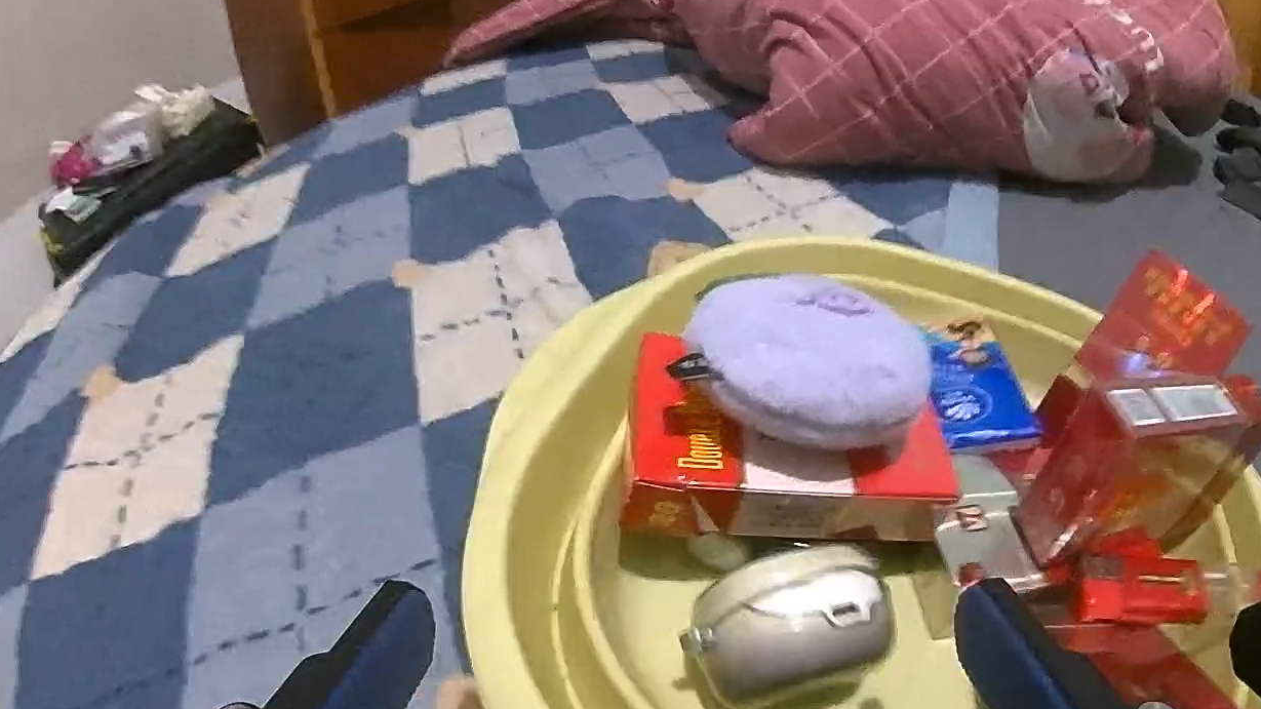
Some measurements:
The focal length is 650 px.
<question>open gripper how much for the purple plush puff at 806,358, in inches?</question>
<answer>Somewhere near 3.2 inches.</answer>
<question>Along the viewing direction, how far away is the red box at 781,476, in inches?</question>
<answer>It's about 8.0 inches away.</answer>
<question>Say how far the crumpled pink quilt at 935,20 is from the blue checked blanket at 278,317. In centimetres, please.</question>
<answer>I'd say 52.0 centimetres.</answer>
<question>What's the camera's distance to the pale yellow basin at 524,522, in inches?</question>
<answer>Roughly 8.1 inches from the viewpoint.</answer>
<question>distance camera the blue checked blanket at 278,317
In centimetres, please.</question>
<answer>It's roughly 34.7 centimetres from the lens.</answer>
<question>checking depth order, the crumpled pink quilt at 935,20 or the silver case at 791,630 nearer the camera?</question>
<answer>I'd say the silver case.</answer>
